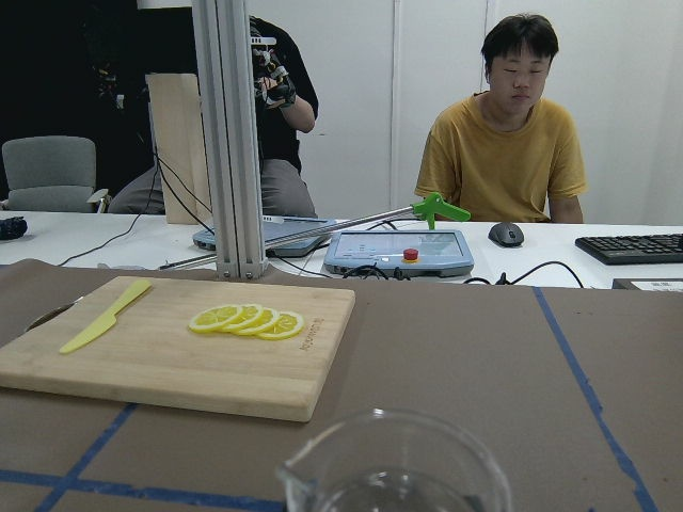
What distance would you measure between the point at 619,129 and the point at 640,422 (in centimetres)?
236.7

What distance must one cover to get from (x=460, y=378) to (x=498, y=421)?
0.07 meters

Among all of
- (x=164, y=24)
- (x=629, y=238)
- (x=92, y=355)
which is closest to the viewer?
(x=92, y=355)

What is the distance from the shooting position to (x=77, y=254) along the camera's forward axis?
1.14 metres

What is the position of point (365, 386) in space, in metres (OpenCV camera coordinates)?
(0.021, 0.122, 0.453)

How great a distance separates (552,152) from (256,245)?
1.29 metres

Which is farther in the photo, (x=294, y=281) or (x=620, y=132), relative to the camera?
(x=620, y=132)

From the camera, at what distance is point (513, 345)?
20.43 inches

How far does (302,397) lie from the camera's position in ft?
1.35

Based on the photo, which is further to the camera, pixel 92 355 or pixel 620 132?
pixel 620 132

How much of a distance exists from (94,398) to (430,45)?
229.2cm

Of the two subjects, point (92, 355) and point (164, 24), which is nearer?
point (92, 355)

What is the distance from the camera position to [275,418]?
410 millimetres

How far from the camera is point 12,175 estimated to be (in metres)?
2.48

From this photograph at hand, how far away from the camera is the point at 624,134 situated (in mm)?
2371

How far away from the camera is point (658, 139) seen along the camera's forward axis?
92.47 inches

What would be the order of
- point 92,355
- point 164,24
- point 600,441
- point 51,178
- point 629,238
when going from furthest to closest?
point 51,178, point 164,24, point 629,238, point 92,355, point 600,441

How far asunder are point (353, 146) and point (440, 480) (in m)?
2.33

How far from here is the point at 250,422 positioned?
1.337 feet

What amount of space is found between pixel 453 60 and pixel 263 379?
2.25 metres

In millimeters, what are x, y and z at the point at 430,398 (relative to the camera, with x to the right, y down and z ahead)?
(77, 127, 436)

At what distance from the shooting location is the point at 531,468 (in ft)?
1.17

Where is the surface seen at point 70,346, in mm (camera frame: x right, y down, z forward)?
(-271, 92, 491)
